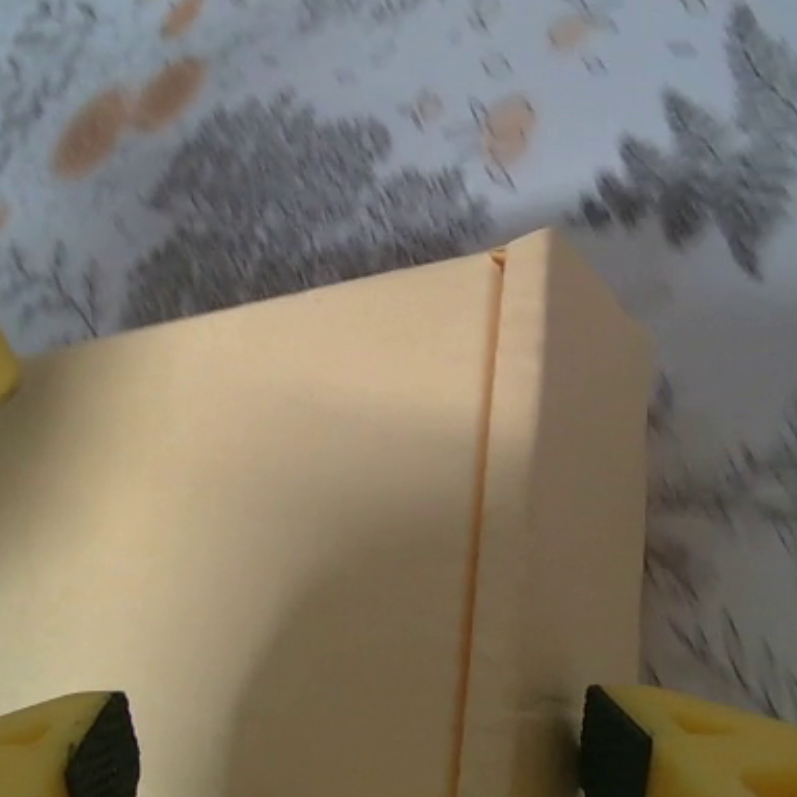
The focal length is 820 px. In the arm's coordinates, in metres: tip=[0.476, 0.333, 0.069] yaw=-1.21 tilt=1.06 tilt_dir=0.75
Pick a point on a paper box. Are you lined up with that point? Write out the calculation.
Paper box: pixel (331, 523)
Going straight down, the gripper lands at: (378, 731)
Error right in the image: about -0.004 m
Error up in the image: about 0.027 m
Image right, in the arm's axes = (cos(yaw), sin(yaw)) = (cos(-1.21), sin(-1.21)) = (0.353, -0.936)
Image up, in the arm's axes = (-sin(yaw), cos(yaw)) = (0.936, 0.353)
Move = error right * image right + error up * image up = -0.004 * (0.353, -0.936) + 0.027 * (0.936, 0.353) = (0.024, 0.013) m
Goal = tip + move = (0.476, 0.333) + (0.024, 0.013) = (0.500, 0.346) m
Length of the move = sqrt(0.024^2 + 0.013^2) = 0.027 m
Lined up (within 0.02 m)? 0.027 >= 0.02, so no
